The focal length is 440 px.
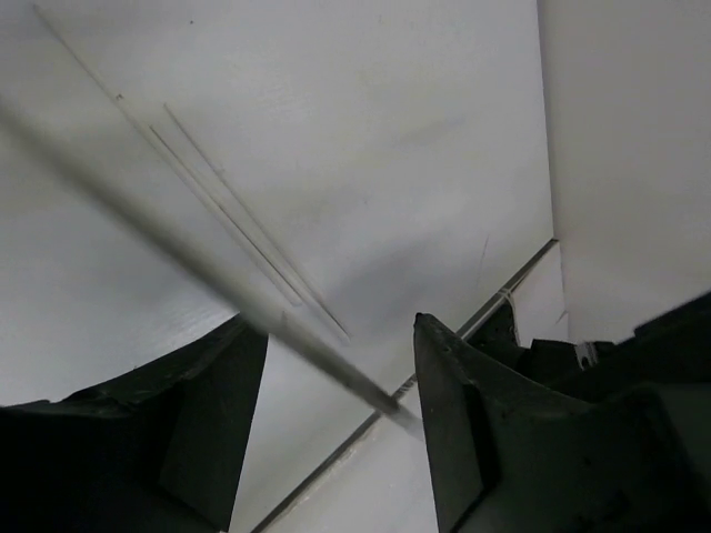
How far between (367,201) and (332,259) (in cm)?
6.5

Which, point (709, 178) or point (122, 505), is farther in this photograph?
point (709, 178)

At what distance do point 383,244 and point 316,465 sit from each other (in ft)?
0.677

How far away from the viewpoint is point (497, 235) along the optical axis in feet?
1.891

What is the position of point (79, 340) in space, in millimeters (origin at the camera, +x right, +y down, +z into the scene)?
(-151, 38, 236)

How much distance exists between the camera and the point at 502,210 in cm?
58.0

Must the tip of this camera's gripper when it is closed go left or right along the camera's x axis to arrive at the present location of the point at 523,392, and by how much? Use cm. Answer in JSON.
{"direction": "right", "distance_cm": 3.7}

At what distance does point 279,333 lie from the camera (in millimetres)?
334

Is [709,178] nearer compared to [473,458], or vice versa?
[473,458]

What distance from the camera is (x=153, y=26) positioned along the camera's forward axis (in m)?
0.249

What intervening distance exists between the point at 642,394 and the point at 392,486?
0.469 m

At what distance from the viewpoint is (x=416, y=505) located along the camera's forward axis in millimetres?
490

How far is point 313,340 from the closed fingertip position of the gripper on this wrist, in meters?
0.217

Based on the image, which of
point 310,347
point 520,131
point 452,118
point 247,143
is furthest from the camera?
point 520,131

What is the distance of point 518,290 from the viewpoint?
2.046ft

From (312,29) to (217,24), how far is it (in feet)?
0.269

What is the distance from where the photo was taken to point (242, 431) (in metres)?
0.124

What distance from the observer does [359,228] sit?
0.387 meters

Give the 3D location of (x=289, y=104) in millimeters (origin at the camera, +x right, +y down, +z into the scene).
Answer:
(-49, -122, 321)

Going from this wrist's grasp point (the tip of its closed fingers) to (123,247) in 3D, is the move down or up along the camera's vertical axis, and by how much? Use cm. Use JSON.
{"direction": "up", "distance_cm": 3.0}

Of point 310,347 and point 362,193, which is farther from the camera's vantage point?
point 362,193

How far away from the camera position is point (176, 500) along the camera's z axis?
8.0cm

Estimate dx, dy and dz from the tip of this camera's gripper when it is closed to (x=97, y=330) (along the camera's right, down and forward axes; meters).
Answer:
(-0.139, 0.017, 0.093)

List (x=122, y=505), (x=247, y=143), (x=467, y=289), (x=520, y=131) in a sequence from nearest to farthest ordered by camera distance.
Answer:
(x=122, y=505)
(x=247, y=143)
(x=467, y=289)
(x=520, y=131)

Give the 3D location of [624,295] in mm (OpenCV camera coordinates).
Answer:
(428, 40, 687)

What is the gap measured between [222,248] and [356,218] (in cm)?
13.0

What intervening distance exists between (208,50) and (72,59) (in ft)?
0.261
